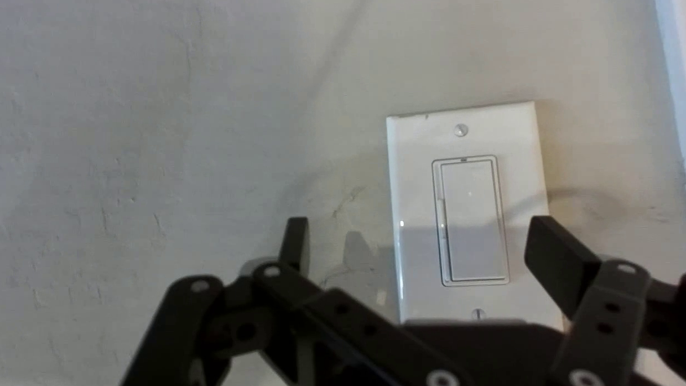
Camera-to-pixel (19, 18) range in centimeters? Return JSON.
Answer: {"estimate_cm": 29}
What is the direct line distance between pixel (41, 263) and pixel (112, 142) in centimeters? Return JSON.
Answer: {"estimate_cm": 9}
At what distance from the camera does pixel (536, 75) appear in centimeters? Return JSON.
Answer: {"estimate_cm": 23}
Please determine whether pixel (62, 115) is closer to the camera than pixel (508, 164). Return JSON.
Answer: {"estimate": false}
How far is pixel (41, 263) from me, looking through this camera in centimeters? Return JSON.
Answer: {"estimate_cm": 26}
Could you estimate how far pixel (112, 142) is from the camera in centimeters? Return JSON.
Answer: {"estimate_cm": 27}
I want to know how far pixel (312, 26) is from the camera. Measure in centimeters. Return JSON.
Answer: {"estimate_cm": 26}
